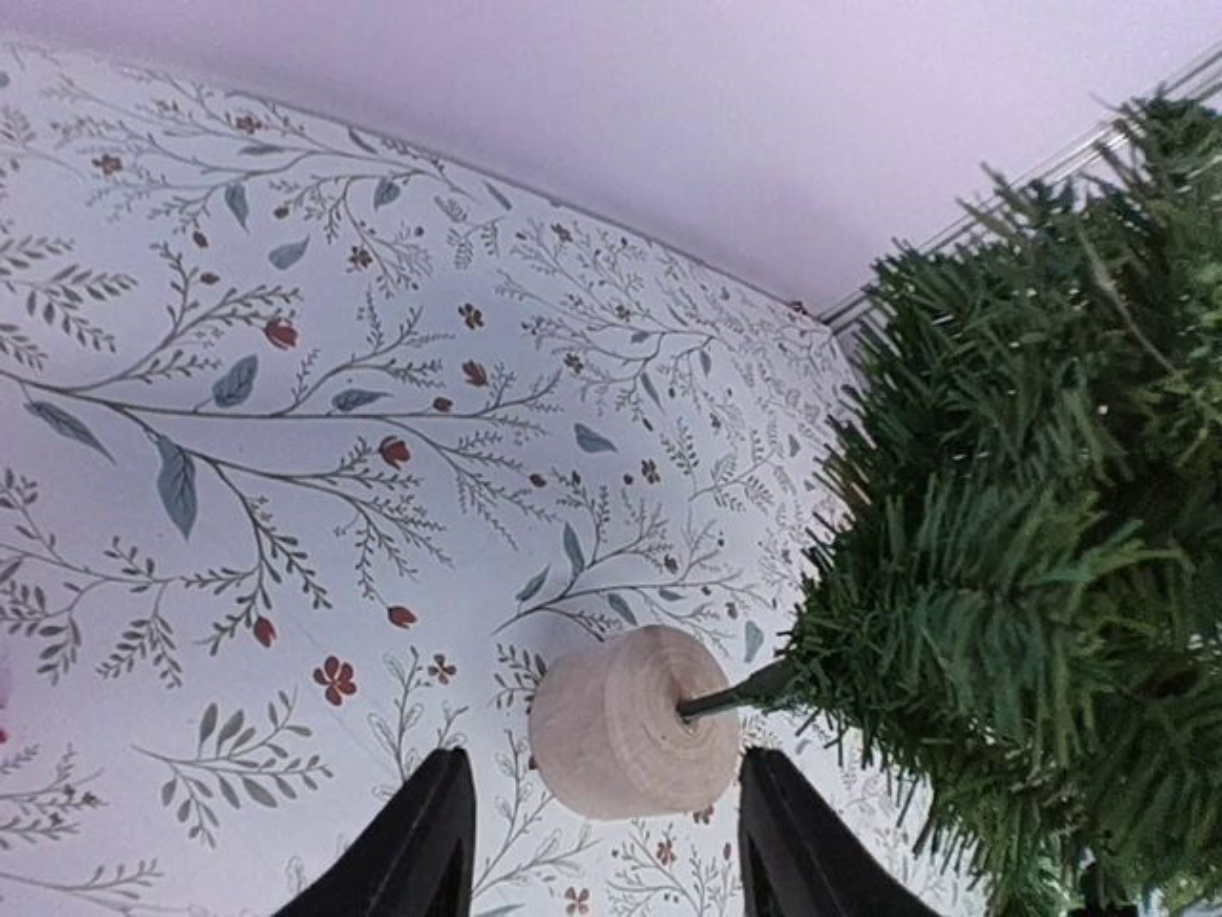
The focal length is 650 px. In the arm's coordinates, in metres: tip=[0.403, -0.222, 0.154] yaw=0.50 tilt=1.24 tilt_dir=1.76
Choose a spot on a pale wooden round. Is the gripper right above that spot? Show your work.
Pale wooden round: pixel (617, 755)
Spot straight below the gripper: (314, 810)
Error right in the picture ≈ 0.094 m
Error up in the picture ≈ 0.033 m
Picture right, in the arm's axes = (cos(yaw), sin(yaw)) = (cos(0.50), sin(0.50)) = (0.878, 0.479)
Picture up, in the arm's axes = (-sin(yaw), cos(yaw)) = (-0.479, 0.878)
Move = error right · picture right + error up · picture up = 0.094 · (0.878, 0.479) + 0.033 · (-0.479, 0.878) = (0.067, 0.074) m
Target = tip + move = (0.403, -0.222) + (0.067, 0.074) = (0.470, -0.148) m
Distance to move = √(0.067² + 0.074²) = 0.100 m
Lined up (within 0.02 m)? 0.100 ≥ 0.02, so no
